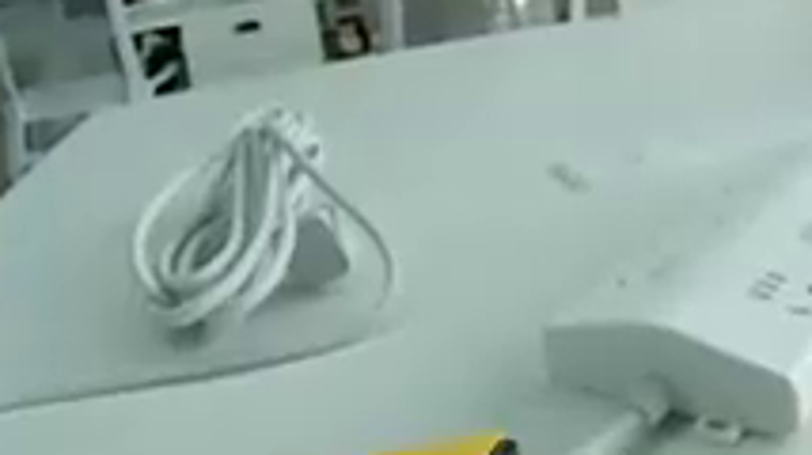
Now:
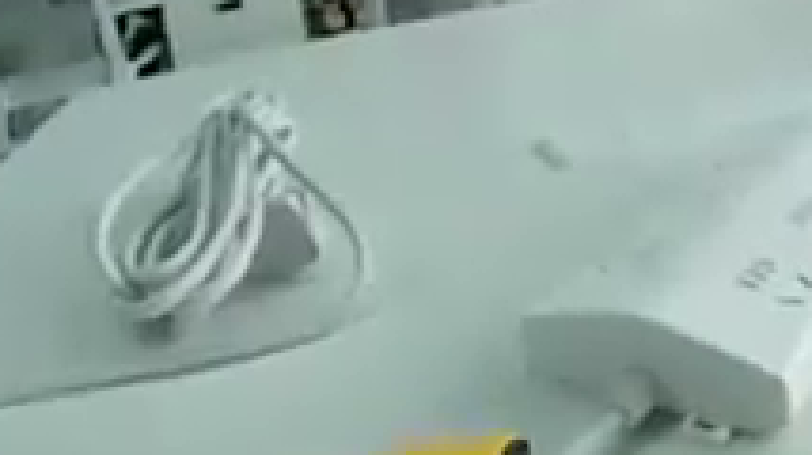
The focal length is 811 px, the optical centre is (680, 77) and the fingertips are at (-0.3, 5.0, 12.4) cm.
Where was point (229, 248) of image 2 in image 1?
[262, 259]
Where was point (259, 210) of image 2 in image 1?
[292, 223]
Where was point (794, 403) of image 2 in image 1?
[804, 409]
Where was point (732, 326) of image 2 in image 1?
[745, 334]
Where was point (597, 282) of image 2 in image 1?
[616, 295]
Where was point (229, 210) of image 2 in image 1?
[262, 222]
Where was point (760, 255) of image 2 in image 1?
[771, 270]
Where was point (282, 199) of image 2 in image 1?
[313, 213]
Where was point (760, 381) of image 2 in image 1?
[772, 385]
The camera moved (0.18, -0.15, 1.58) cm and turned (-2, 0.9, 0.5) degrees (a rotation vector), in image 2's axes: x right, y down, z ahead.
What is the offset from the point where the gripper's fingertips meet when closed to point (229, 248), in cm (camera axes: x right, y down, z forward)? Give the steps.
Match in image 1: (262, 259)
Lens distortion: too large to triangulate
Depth by eye ≈ 28.5 cm
Right of the camera ≈ -18.2 cm
Down from the camera ≈ 6.9 cm
Offset = (right, down, depth) - fingertips = (-18.2, 6.9, 28.5) - (-0.3, 5.0, 12.4) = (-17.9, 1.9, 16.1) cm
Between the fingers? no
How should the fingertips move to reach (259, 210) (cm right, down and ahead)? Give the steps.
Match in image 1: (292, 223)
Lens distortion: too large to triangulate
Depth by eye ≈ 30.3 cm
Right of the camera ≈ -17.6 cm
Down from the camera ≈ 5.6 cm
Offset = (right, down, depth) - fingertips = (-17.6, 5.6, 30.3) - (-0.3, 5.0, 12.4) = (-17.3, 0.6, 17.9) cm
Between the fingers? no
